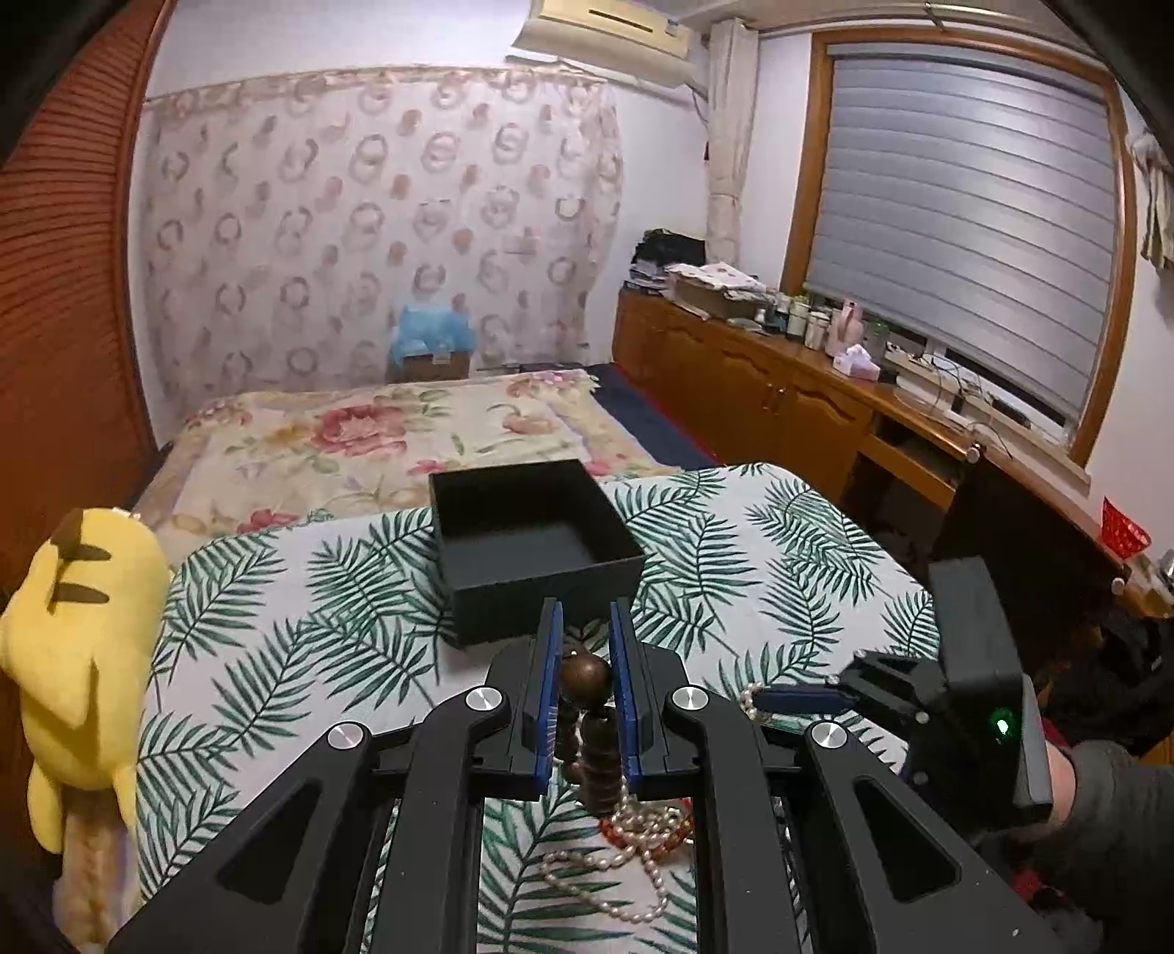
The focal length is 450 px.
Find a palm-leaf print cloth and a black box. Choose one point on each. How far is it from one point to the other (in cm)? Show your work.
Palm-leaf print cloth: pixel (291, 630), depth ≈ 25.7 cm
Black box: pixel (523, 534), depth ≈ 37.7 cm
Offset across the image ≈ 16.5 cm
Depth offset = 37.7 - 25.7 = 12.0 cm
Straight-line distance = √(offset across the image² + depth offset²) = √(16.5² + 12.0²) = 20.4 cm
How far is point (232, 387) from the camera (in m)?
1.559
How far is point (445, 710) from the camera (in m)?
0.073
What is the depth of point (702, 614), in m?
0.327
